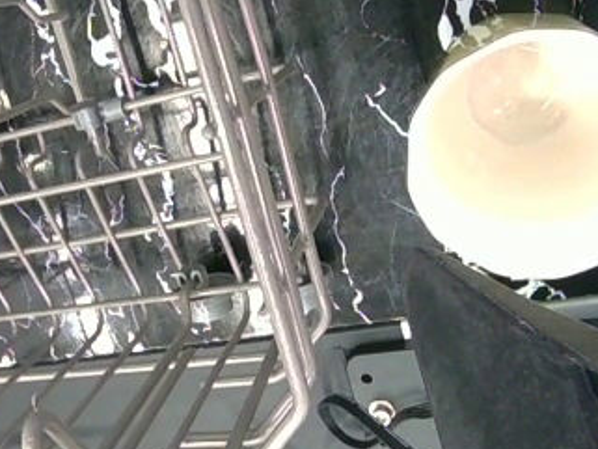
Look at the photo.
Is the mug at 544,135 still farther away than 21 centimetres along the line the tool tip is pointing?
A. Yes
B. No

B.

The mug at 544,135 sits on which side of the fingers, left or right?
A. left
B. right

B.

